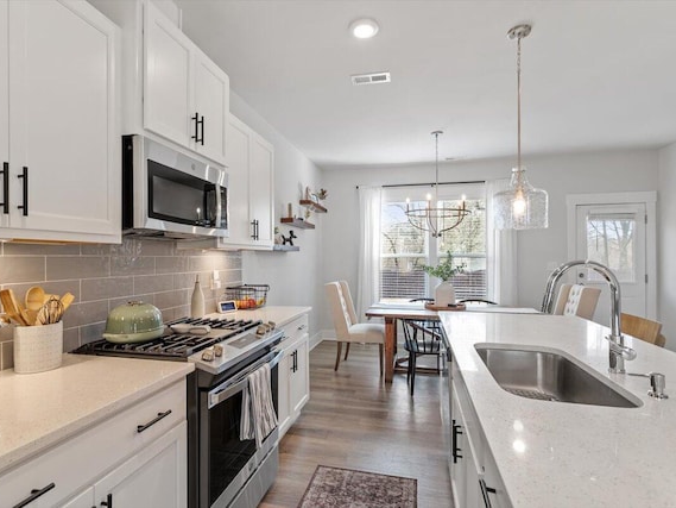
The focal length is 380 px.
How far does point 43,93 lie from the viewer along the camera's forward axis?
1.21 metres

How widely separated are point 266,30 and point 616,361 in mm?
2423

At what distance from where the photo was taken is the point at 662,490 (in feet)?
2.23

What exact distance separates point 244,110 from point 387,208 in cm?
294

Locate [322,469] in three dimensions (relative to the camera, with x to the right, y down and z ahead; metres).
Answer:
(-0.10, 1.32, 2.36)

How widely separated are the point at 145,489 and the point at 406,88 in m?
3.11

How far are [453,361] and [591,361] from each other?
0.60 metres

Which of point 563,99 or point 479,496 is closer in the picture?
point 479,496

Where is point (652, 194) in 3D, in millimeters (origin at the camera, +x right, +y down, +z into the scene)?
(4016, -758, 5047)

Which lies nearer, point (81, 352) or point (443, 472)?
point (81, 352)

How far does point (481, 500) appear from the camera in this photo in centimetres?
106

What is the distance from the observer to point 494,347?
1796mm

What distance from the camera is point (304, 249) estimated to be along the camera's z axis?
5.20m

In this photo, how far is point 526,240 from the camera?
534cm

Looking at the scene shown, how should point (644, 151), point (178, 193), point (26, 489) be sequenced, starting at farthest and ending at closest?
point (644, 151) > point (178, 193) > point (26, 489)

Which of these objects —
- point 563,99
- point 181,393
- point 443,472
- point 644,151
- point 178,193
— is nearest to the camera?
point 181,393

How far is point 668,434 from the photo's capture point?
35.1 inches

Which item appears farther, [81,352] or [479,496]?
[81,352]

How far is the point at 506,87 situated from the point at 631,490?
3.17m

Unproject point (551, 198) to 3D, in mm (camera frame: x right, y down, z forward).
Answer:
(2882, -754, 5286)

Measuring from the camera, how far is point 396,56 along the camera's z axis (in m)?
2.67

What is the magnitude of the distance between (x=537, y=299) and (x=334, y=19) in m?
4.53

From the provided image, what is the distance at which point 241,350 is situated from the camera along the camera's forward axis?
174 centimetres
